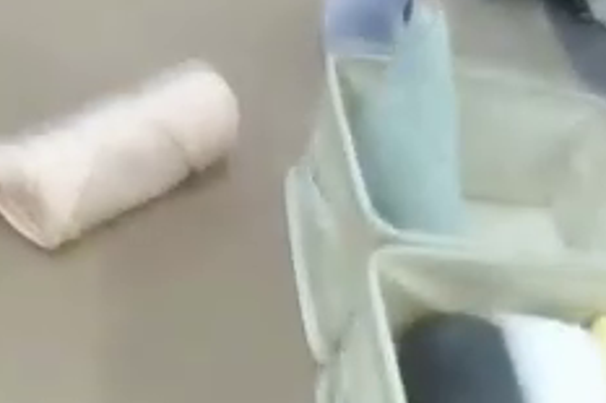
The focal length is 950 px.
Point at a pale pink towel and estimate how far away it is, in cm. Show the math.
Position in the image: (118, 154)
Edges: (93, 104), (134, 207)
Size in pixels = √((134 - 93)² + (207 - 104)²) = 111 px
Actual size ≈ 9.1 cm
Depth = focal length · actual size / size in pixels = 950 · 9.1 / 111 = 77.9 cm
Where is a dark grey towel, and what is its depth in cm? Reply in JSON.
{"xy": [464, 396], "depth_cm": 61.4}
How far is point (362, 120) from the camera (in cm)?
78.9
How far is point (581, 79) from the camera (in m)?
2.739
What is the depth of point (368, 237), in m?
0.627
